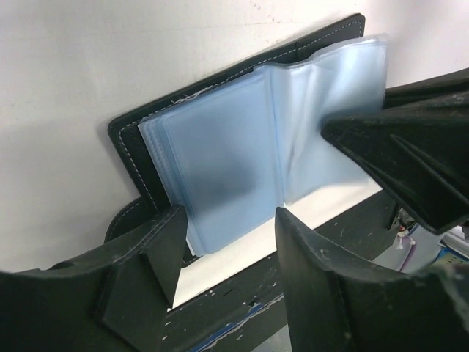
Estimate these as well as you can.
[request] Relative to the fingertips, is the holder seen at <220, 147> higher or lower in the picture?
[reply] Higher.
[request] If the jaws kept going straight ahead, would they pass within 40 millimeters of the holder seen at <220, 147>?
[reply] yes
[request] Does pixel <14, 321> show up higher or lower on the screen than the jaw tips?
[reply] Lower.
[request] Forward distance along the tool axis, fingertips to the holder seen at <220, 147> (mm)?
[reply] 21 millimeters forward.
